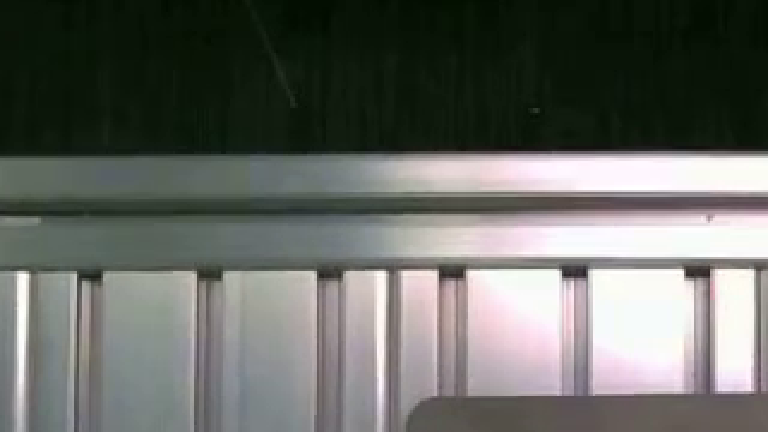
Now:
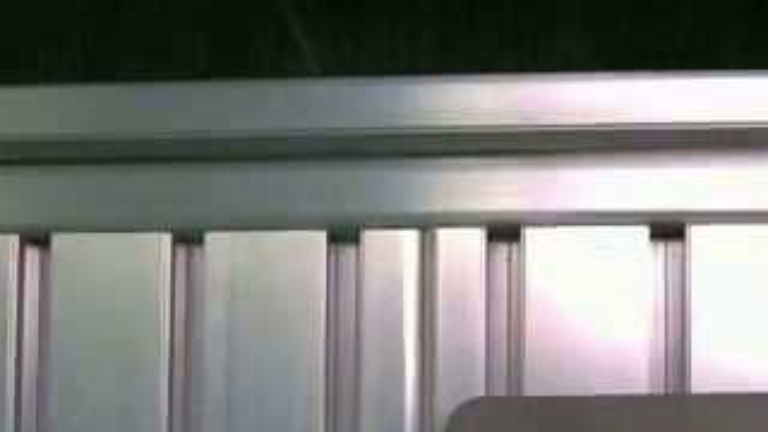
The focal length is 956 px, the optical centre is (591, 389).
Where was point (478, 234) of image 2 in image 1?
[432, 272]
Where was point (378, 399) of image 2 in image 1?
[355, 398]
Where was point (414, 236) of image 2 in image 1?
[383, 274]
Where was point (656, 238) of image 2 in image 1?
[566, 277]
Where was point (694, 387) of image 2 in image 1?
[594, 390]
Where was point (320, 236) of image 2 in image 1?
[311, 274]
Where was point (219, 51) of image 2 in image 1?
[193, 65]
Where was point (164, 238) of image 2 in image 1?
[191, 275]
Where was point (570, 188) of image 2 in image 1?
[500, 240]
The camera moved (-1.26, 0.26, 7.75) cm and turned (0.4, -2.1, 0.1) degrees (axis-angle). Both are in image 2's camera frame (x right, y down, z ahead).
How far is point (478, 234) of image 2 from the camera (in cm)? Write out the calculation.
Match in image 1: (432, 272)
Lens distortion: small
Without the rotation = (432, 272) rotated by (-0.4, 2.1, -0.1) degrees = (468, 280)
Disparity in y = 280 − 234 = 46 px
Pixels from centre = 280 − 389 = -109 px
Depth = (focal length × move down − pixels from centre × move ahead) / disparity = (956 × 0.26 − (-109) × 7.75) / 46 = (248.56 − (-844.75)) / 46 = 1093.31 / 46 = 23.8 cm
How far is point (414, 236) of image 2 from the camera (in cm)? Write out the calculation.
Match in image 1: (383, 274)
Lens distortion: small
Without the rotation = (383, 274) rotated by (-0.4, 2.1, -0.1) degrees = (419, 282)
Disparity in y = 282 − 236 = 46 px
Pixels from centre = 282 − 389 = -107 px
Depth = (focal length × move down − pixels from centre × move ahead) / disparity = (956 × 0.26 − (-107) × 7.75) / 46 = (248.56 − (-829.25)) / 46 = 1077.81 / 46 = 23.4 cm
